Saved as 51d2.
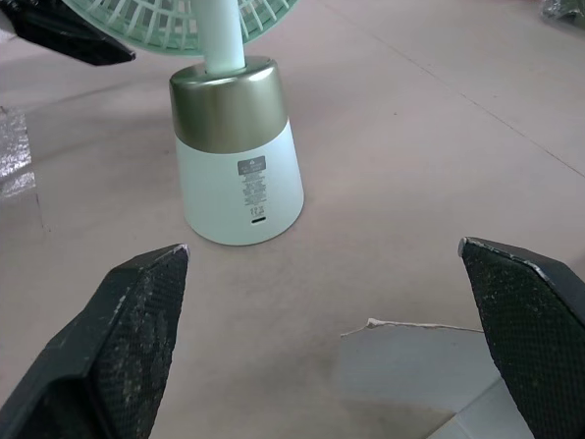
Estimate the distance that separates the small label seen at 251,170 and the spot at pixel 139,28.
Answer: roughly 92 mm
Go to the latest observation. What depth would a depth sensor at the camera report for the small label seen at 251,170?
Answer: The small label seen at 251,170 sits about 208 mm away.
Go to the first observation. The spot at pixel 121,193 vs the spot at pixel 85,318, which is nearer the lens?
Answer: The spot at pixel 85,318 is the nearer one.
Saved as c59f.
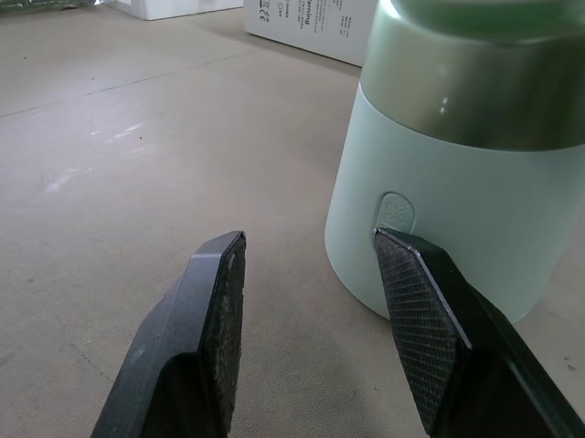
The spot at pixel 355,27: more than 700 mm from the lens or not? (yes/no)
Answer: No
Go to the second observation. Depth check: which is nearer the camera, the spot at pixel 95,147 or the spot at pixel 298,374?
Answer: Closer: the spot at pixel 298,374
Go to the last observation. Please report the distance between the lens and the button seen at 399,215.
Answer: Looks like 100 mm.
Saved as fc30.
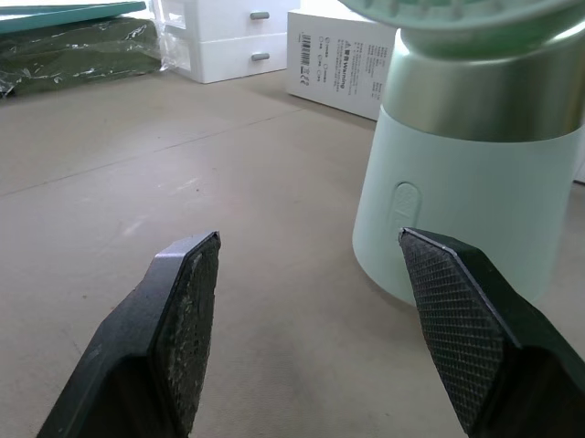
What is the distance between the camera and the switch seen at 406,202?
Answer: Depth: 136 mm.
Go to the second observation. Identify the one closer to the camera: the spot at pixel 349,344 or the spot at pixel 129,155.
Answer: Looks like the spot at pixel 349,344.
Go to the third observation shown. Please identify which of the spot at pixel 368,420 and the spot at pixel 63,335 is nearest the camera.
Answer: The spot at pixel 368,420 sits closer.
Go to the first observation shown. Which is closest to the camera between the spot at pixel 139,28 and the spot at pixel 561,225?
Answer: The spot at pixel 139,28 is closer to the camera.
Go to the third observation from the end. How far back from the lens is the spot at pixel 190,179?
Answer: The camera is 218 mm from the spot at pixel 190,179.
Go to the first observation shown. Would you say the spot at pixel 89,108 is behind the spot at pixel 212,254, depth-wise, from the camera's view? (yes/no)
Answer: Yes
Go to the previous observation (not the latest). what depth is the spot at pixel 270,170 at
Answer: Around 181 mm.
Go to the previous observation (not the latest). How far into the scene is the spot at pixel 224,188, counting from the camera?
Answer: The spot at pixel 224,188 sits about 167 mm away.
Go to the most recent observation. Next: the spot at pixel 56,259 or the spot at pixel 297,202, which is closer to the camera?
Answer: The spot at pixel 56,259 is closer.
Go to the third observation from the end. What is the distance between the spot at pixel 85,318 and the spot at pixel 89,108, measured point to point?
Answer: The distance is about 345 mm.
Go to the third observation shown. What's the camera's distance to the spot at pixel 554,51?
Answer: Maybe 100 mm.
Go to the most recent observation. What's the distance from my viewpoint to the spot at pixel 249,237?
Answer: Looks like 195 mm.
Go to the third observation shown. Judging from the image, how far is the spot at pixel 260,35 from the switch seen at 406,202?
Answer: 403 mm
